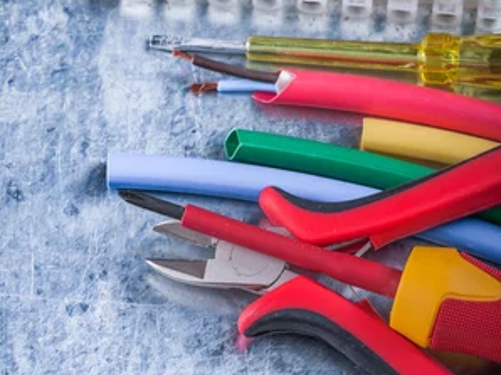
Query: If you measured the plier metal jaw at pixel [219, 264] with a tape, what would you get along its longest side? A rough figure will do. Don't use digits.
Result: three centimetres
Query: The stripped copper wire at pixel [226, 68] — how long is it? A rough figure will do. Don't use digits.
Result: two centimetres
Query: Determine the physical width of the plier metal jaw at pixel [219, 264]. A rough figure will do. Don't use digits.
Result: one centimetre
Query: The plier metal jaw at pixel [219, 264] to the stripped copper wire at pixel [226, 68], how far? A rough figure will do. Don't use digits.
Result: five centimetres
